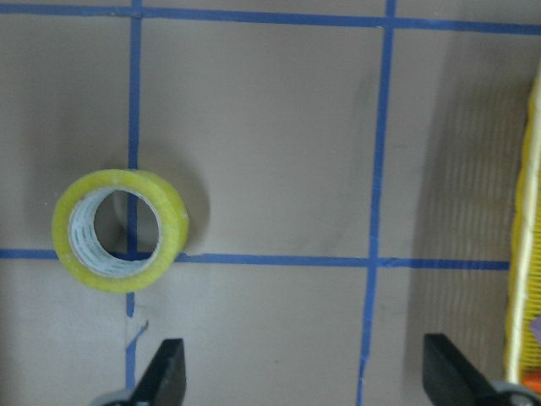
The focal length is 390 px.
the tape near (x=102, y=271) span across: 11 cm
